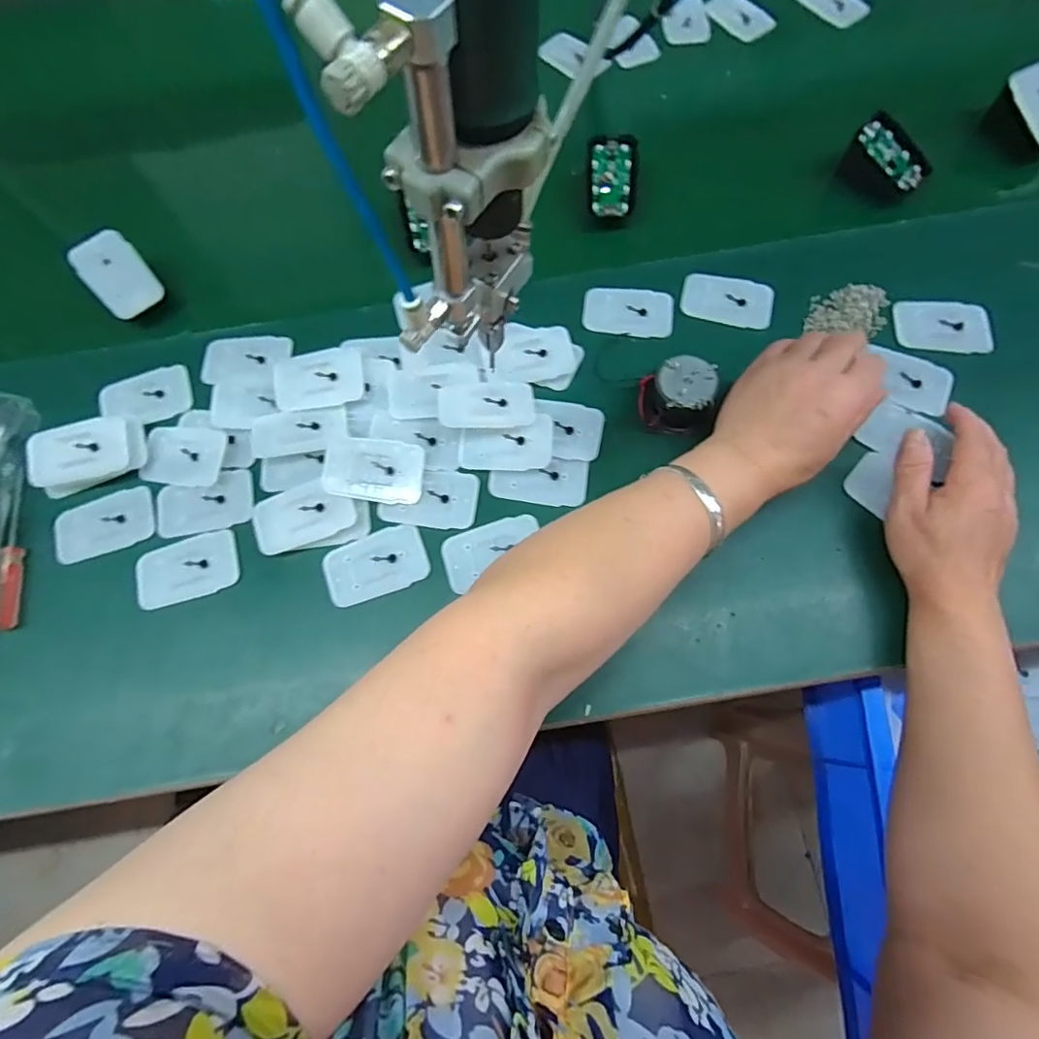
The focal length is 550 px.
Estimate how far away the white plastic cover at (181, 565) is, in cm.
38.7
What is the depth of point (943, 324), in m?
0.428
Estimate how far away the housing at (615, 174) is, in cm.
47.6
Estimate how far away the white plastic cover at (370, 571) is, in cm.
38.3
